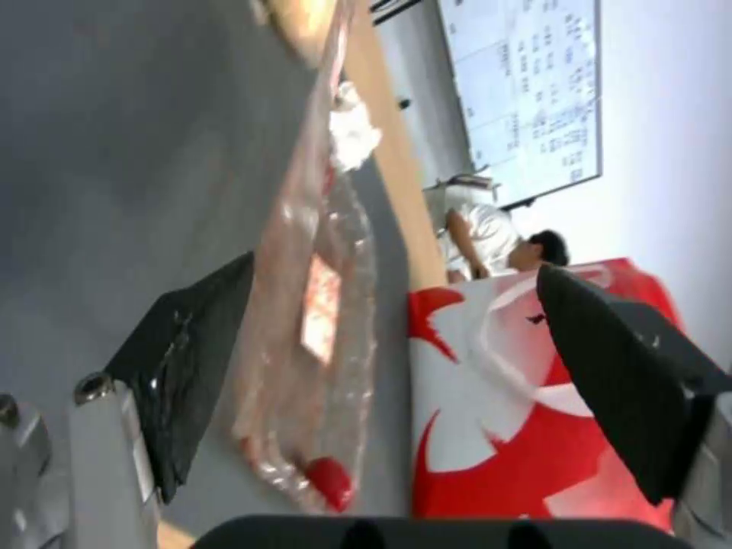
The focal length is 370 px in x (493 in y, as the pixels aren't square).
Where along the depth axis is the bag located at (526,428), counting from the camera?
I'd say 354 mm.
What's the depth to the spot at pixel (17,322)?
Looks like 109 mm.
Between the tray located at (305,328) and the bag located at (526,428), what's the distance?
Straight line: 241 mm.
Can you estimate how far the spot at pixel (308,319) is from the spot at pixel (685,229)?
About 3856 mm, straight-line.
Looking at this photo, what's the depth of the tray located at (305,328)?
The tray located at (305,328) sits about 238 mm away.
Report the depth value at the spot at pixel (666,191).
The depth is 2851 mm.
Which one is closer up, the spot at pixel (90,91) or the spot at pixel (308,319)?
Should be the spot at pixel (90,91).
